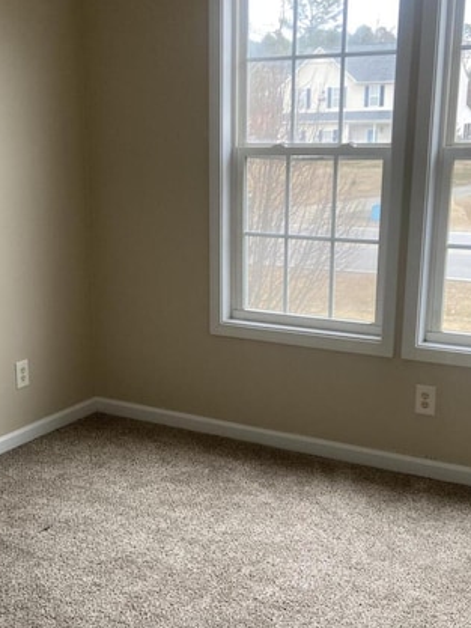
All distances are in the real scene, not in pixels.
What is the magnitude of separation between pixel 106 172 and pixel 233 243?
28.8 inches

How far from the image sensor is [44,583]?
9.62 feet

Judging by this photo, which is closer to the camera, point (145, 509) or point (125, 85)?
point (145, 509)

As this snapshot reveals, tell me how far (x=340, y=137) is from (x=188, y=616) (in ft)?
6.79

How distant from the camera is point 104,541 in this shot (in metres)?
3.25

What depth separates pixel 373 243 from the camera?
3897 millimetres

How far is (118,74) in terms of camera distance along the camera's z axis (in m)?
4.32

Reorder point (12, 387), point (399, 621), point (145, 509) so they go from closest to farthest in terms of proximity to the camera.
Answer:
1. point (399, 621)
2. point (145, 509)
3. point (12, 387)

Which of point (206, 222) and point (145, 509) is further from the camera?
point (206, 222)

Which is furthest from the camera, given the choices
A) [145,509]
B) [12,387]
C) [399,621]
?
[12,387]

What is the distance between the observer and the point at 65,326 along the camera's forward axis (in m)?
4.47

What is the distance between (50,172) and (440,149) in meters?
1.71

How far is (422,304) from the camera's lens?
381cm

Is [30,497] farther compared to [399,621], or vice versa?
[30,497]

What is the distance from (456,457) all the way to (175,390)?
1.35 meters

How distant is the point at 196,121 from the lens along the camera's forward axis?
13.6 ft

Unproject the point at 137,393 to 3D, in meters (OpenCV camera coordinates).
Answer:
(-0.48, 0.39, 4.57)

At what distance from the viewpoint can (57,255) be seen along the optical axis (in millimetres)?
4362

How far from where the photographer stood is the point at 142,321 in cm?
448

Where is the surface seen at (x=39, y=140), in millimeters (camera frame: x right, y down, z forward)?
(-873, -767, 4187)

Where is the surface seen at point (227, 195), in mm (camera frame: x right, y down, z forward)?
(-38, -515, 4170)

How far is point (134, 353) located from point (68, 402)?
1.35 feet

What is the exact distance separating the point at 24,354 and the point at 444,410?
186cm
